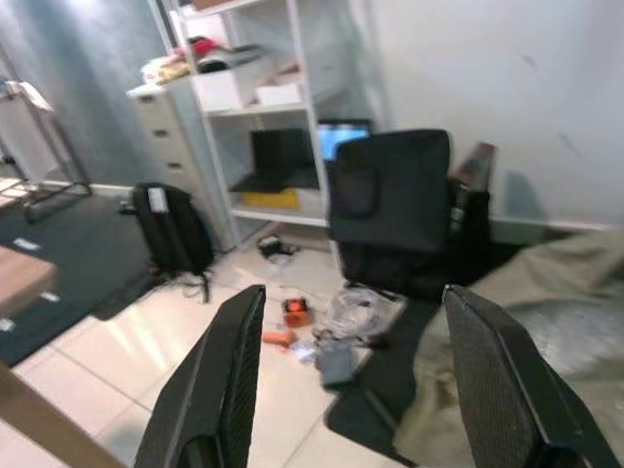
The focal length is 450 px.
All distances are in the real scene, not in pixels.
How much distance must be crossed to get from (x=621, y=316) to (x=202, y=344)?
74.1cm

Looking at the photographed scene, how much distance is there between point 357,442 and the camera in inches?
39.61

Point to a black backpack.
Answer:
(176, 232)

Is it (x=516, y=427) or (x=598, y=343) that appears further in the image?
(x=598, y=343)

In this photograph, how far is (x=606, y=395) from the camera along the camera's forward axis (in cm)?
55.3

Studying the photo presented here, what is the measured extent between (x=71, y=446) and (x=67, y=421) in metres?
0.038

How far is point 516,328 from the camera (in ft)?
0.282

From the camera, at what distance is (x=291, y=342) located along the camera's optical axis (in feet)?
4.413

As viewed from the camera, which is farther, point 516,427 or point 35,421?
point 35,421

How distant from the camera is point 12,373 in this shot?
623 mm

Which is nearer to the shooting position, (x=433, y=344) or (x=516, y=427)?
(x=516, y=427)

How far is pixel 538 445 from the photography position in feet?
0.215

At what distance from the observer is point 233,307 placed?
9.4cm

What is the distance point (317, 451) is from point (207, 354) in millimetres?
1057

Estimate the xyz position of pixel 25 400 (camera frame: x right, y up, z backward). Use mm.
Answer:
(-409, -238, -621)

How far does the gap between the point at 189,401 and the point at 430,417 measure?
76.5cm

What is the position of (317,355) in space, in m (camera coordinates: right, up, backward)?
(0.016, -0.341, -1.245)

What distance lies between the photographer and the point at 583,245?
2.310 feet
